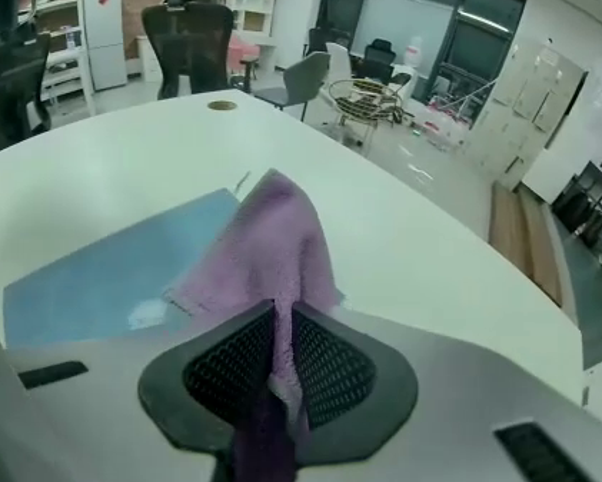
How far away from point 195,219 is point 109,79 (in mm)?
3933

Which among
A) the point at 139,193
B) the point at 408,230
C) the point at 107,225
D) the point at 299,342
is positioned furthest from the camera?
the point at 408,230

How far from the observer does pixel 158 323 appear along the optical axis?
0.375 feet

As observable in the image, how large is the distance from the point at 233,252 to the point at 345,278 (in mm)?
93

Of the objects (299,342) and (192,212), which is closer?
(299,342)

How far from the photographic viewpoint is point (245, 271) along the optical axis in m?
0.13

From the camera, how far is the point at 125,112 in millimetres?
269

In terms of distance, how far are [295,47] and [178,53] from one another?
3840 millimetres

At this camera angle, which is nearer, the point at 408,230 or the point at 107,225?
the point at 107,225

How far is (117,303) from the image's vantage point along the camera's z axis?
0.369 feet

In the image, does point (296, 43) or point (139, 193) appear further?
point (296, 43)

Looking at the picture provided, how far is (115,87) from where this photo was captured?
2.08 m

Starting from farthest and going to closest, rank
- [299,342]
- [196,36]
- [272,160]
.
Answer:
[196,36] → [272,160] → [299,342]

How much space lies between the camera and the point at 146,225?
152 millimetres

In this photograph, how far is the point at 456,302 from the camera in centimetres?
18.4

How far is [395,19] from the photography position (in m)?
2.23

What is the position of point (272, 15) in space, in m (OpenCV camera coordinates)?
(-0.520, -4.660, 2.979)

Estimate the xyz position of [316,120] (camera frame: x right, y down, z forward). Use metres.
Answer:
(0.197, -1.344, 2.194)

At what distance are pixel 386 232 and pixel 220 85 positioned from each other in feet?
4.09

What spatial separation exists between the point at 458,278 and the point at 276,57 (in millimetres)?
5231

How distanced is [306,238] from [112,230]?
16.6 cm

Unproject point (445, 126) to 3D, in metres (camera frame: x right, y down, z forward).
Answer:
(2.118, -1.534, 2.523)

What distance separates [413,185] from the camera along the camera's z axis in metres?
1.84
